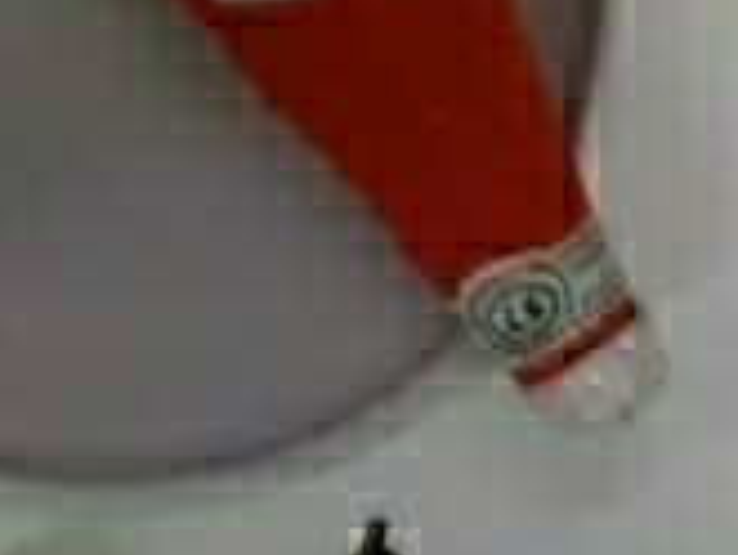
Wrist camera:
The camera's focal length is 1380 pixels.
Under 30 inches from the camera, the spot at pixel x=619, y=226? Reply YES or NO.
YES
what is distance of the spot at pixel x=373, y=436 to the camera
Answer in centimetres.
Approx. 32.5 centimetres
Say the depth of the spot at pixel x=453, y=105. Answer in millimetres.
Approx. 284 millimetres
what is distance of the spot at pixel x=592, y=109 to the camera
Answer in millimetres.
Approx. 336 millimetres
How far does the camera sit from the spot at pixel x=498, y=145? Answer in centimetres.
Approx. 28.7 centimetres
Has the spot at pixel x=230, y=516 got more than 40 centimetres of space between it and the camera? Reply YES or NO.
NO
